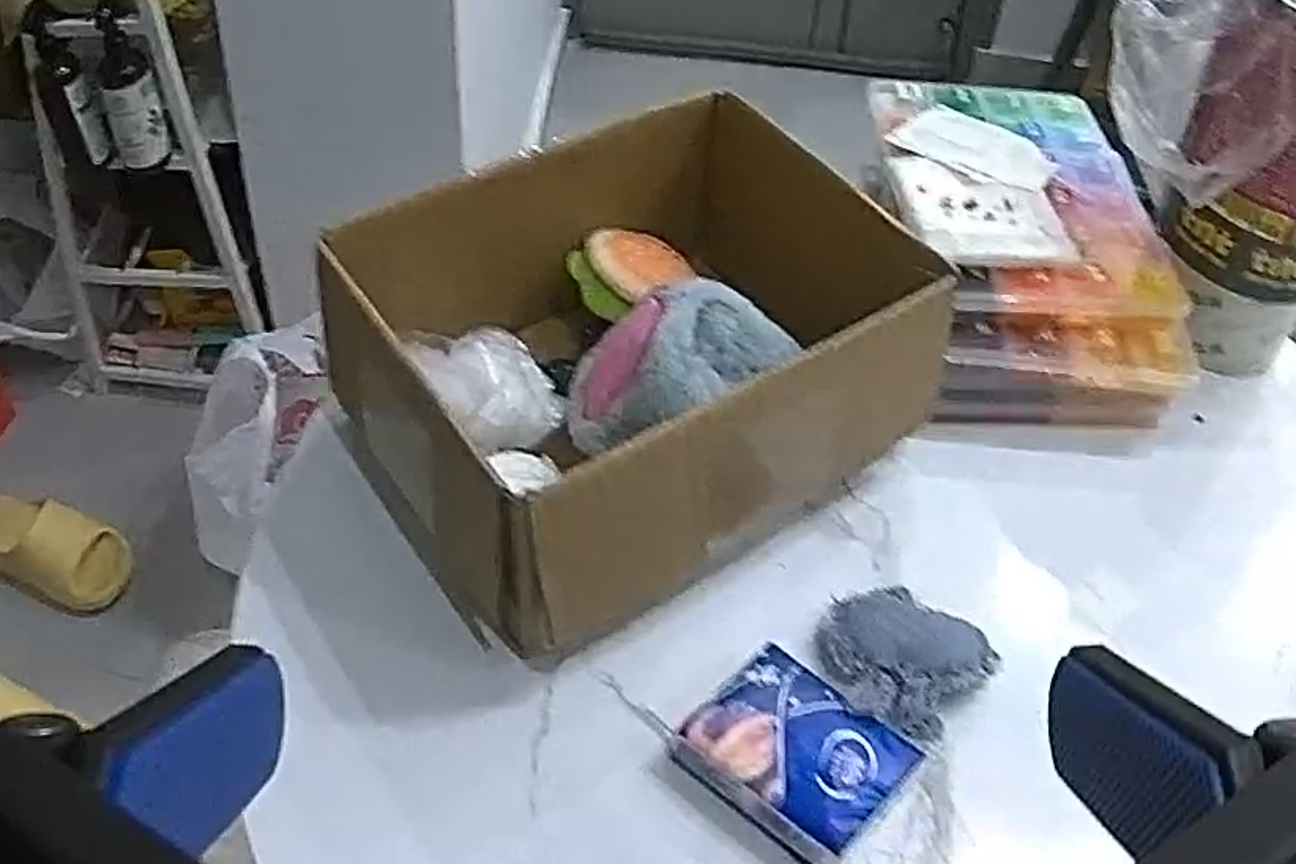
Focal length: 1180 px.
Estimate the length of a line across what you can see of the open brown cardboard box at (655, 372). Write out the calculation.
Physical span ≈ 18.6 cm
Edges: (525, 156), (759, 543)
Span in pixels = √((759 - 525)² + (543 - 156)²) = 452 px
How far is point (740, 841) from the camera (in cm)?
38.0
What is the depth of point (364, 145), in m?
1.187
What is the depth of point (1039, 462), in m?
0.517
